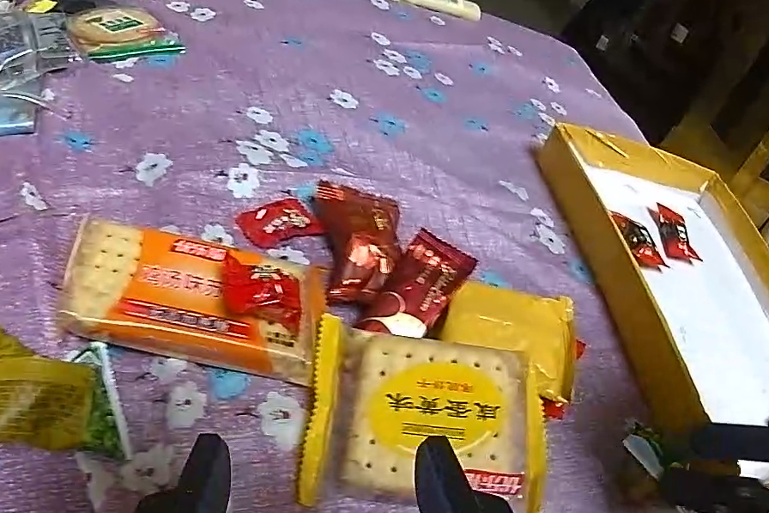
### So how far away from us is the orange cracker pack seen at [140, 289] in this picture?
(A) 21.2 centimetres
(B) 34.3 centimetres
(A)

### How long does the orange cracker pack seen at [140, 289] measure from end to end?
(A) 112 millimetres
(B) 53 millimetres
(A)

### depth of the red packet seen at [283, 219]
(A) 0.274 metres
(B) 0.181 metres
(A)

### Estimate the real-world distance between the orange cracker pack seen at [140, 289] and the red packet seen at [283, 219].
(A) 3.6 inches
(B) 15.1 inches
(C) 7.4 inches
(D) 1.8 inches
(A)

